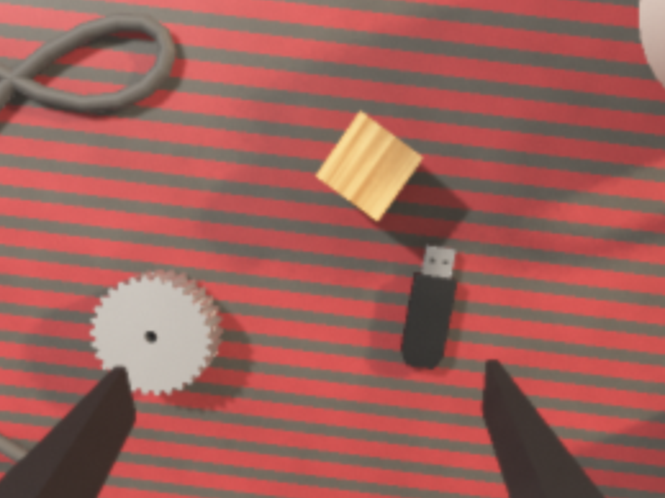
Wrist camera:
Please tell me the depth of the gear at [157, 329] as seen from the camera.
A. 0.462 metres
B. 0.244 metres
B.
Check which of the block at [368, 165] and point [265, 255] is farther from the camera.
A. the block at [368, 165]
B. point [265, 255]
B.
Find the distance between point [106, 337] and the camera.
A. 0.126 metres
B. 0.246 metres
B.
How far is the gear at [157, 329] to the block at [368, 165]?
A. 0.192 metres
B. 0.107 metres
B.
Measure the USB stick at [430, 309] to point [265, 255], straight line.
A. 0.128 metres
B. 0.073 metres
B.
Measure how far point [206, 270] and point [445, 240] are from each other.
A. 0.039 metres
B. 0.063 metres
C. 0.166 metres
D. 0.102 metres
D.
How far off is point [106, 337] from point [206, 260]?
A. 0.073 metres
B. 0.051 metres
B.
